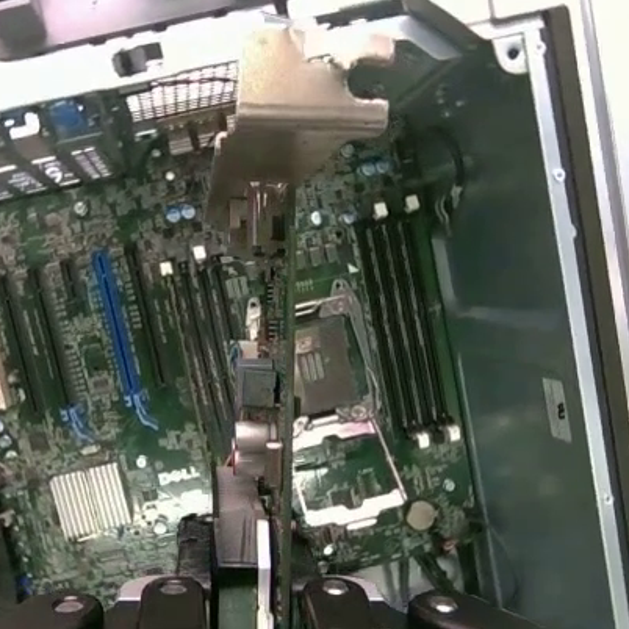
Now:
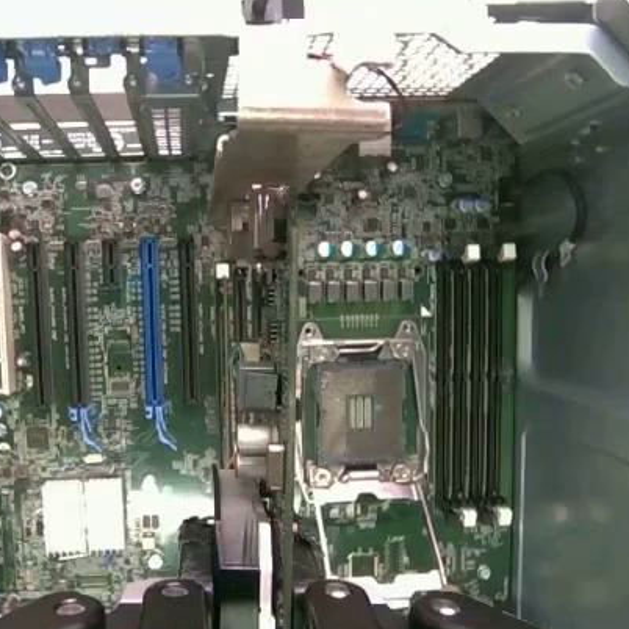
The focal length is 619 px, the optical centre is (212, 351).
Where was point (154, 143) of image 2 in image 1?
[83, 171]
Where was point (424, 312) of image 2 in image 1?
[352, 268]
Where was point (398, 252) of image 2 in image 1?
[317, 222]
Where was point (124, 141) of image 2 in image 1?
[61, 172]
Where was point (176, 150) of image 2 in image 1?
[105, 173]
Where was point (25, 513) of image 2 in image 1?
[42, 508]
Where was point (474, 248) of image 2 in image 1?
[381, 205]
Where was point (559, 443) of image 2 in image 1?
[482, 361]
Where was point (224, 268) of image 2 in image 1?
[167, 265]
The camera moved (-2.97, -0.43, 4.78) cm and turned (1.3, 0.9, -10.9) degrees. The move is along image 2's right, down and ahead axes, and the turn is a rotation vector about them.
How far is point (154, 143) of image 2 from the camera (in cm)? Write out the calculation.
In image 1: (83, 171)
Lens distortion: small
Corrected for the turn = (83, 171) rotated by (-1.3, -0.9, 10.9) degrees = (109, 164)
Parallax in x = 109 - 154 = -45 px
Pixels from centre = 109 - 212 = -103 px
Depth = (focal length · move right - pixels from centre · move ahead) / parallax = (619 · (-2.97) - (-103) · 4.78) / (-45) = (-1838.43 - (-492.34)) / (-45) = -1346.09 / (-45) = 29.9 cm
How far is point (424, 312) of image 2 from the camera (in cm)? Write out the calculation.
In image 1: (352, 268)
Lens distortion: small
Corrected for the turn = (352, 268) rotated by (-1.3, -0.9, 10.9) degrees = (353, 309)
Parallax in x = 353 - 424 = -71 px
Pixels from centre = 353 - 212 = 141 px
Depth = (focal length · move right - pixels from centre · move ahead) / parallax = (619 · (-2.97) - 141 · 4.78) / (-71) = (-1838.43 - 673.98) / (-71) = -2512.41 / (-71) = 35.4 cm
